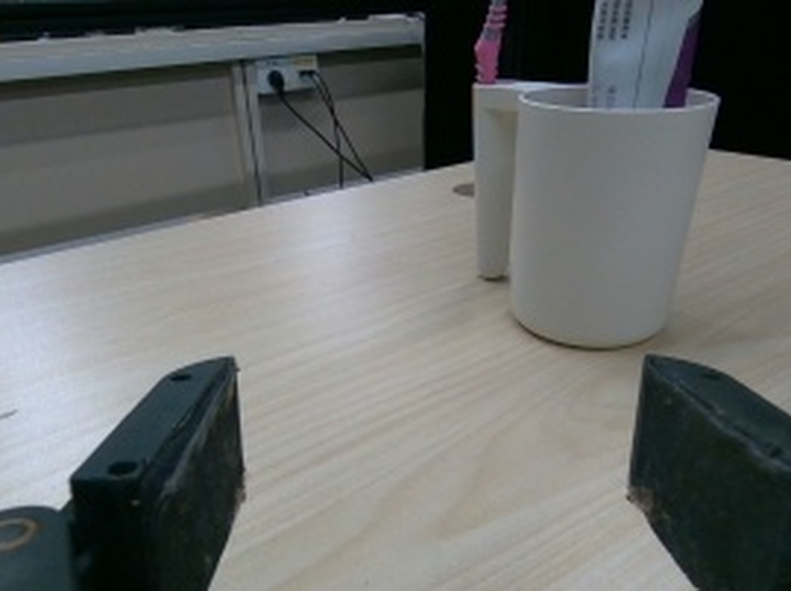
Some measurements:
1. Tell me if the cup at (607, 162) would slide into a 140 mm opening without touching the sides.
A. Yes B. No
A.
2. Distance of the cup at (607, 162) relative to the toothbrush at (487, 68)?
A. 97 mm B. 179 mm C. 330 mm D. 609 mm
A.
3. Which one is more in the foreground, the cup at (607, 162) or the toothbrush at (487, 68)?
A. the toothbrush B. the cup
B.
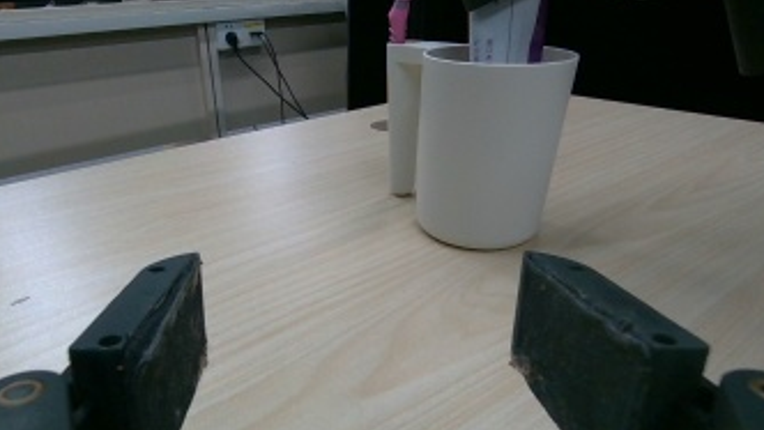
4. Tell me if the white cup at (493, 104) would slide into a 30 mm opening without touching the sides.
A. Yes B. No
B.
